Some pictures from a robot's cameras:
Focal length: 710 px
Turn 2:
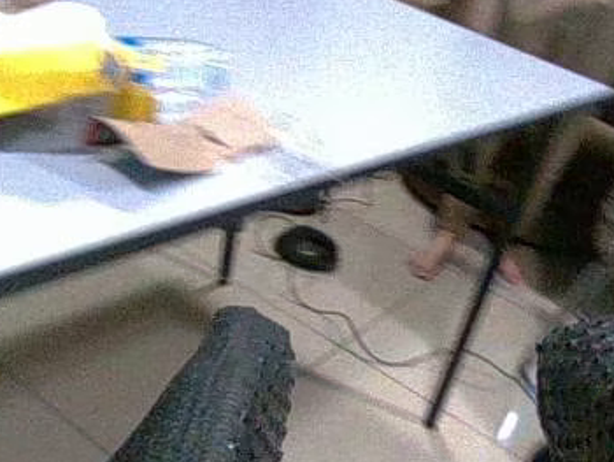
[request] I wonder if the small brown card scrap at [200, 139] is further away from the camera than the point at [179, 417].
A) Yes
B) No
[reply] A) Yes
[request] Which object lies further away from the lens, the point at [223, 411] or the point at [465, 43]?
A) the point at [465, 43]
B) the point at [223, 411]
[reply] A) the point at [465, 43]
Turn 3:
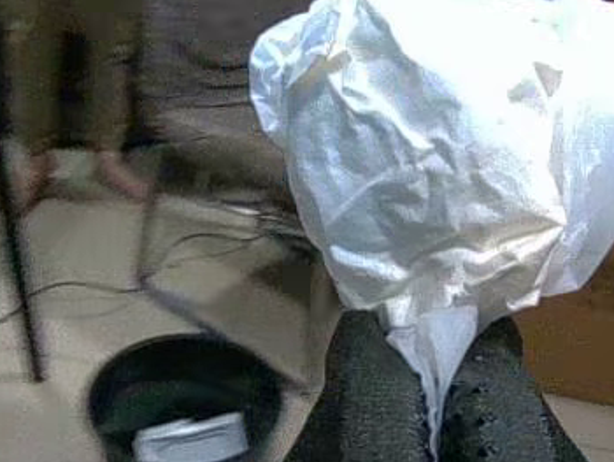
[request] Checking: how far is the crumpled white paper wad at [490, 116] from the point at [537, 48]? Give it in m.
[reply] 0.014 m
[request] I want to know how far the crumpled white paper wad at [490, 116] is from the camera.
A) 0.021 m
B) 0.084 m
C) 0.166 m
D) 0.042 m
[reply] B) 0.084 m
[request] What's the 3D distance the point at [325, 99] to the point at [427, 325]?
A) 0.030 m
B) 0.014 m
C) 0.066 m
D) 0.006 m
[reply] A) 0.030 m
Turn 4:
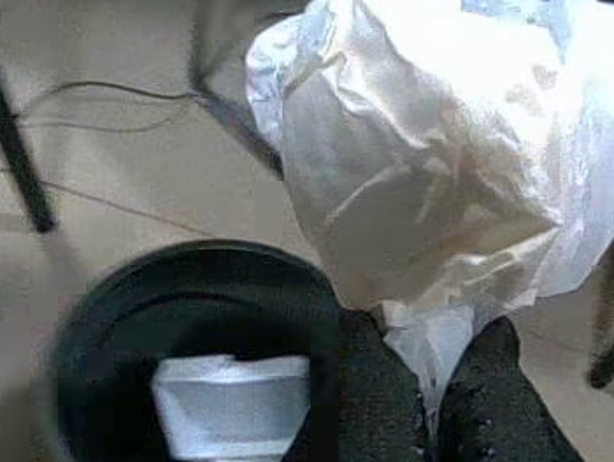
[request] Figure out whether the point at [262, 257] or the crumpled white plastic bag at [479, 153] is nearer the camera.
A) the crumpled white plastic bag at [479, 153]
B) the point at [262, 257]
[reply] A) the crumpled white plastic bag at [479, 153]
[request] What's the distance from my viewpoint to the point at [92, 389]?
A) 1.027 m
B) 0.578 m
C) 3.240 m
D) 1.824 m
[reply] B) 0.578 m
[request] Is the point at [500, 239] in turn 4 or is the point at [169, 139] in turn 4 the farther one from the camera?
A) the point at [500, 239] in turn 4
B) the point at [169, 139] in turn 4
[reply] B) the point at [169, 139] in turn 4
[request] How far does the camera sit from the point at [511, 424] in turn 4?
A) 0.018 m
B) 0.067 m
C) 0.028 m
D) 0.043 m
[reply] B) 0.067 m
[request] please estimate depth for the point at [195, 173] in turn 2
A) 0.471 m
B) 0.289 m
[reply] A) 0.471 m
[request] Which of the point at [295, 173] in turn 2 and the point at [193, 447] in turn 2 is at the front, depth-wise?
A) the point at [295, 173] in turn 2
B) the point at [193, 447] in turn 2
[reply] B) the point at [193, 447] in turn 2
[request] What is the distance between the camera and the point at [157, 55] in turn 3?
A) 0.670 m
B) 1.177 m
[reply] B) 1.177 m
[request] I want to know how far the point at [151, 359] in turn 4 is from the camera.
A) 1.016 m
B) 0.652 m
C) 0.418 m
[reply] B) 0.652 m
